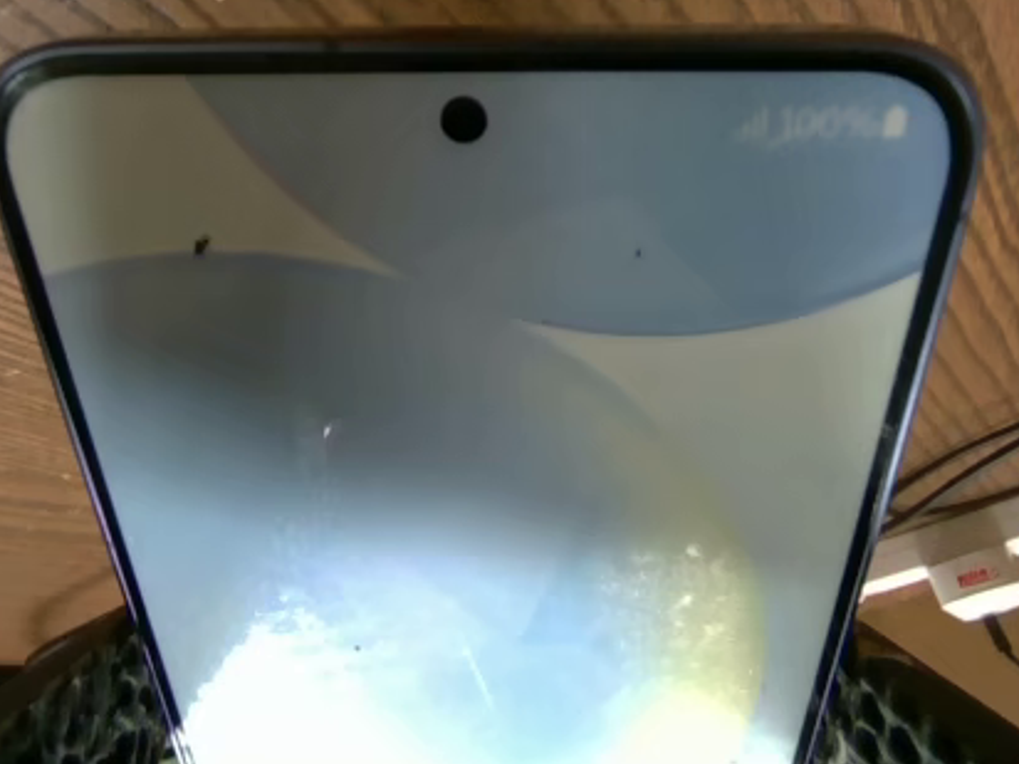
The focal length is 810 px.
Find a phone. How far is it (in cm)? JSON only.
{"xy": [483, 292], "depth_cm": 6.6}
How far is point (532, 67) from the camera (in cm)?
5.8
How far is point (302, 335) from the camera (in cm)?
6.8
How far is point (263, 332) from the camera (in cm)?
6.8
